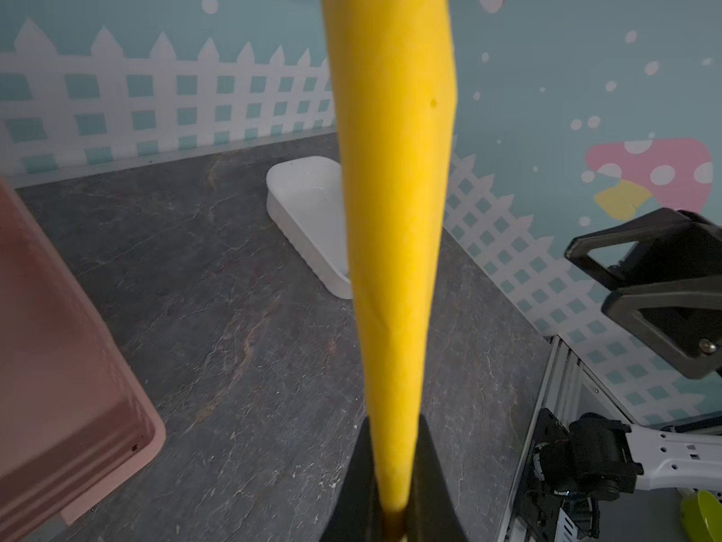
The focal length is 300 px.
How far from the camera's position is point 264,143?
0.64m

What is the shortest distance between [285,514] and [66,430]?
0.703ft

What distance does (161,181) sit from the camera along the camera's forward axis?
480 millimetres

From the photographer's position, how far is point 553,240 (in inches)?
24.24

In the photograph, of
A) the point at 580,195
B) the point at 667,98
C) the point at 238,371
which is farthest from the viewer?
the point at 580,195

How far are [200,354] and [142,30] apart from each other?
37.7 centimetres

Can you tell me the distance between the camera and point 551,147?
55.1 cm

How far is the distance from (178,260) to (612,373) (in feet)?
2.88

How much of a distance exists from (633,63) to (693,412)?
2.158ft

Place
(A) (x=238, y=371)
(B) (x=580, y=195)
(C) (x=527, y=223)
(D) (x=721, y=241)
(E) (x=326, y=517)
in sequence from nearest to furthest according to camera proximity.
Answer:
(D) (x=721, y=241)
(E) (x=326, y=517)
(A) (x=238, y=371)
(B) (x=580, y=195)
(C) (x=527, y=223)

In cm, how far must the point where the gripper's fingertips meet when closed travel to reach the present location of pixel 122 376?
28.5

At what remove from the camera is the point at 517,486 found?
0.46 m

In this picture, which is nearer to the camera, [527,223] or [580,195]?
[580,195]

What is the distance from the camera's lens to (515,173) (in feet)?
2.01

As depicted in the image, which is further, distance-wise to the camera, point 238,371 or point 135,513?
point 238,371

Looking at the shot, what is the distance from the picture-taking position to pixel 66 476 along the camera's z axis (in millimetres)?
295

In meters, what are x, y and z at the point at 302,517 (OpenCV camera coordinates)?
(-0.060, 0.246, 0.340)

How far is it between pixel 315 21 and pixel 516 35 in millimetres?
368

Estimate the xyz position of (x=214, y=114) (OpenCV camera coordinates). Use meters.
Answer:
(-0.248, -0.253, 0.547)

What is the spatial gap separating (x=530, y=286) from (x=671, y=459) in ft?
1.27

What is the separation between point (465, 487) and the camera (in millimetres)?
422

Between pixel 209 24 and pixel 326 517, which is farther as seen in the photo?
pixel 209 24

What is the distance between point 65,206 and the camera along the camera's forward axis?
41.1cm

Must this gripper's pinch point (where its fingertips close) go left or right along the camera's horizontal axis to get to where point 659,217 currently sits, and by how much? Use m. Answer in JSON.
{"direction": "right", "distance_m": 0.191}

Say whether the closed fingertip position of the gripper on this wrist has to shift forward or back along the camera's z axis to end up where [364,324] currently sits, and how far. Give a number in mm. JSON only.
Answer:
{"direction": "back", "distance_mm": 44}

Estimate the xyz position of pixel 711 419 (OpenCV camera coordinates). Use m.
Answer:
(0.716, 0.284, 0.547)

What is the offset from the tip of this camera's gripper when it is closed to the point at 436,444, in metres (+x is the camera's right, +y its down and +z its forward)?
(0.102, 0.187, 0.343)
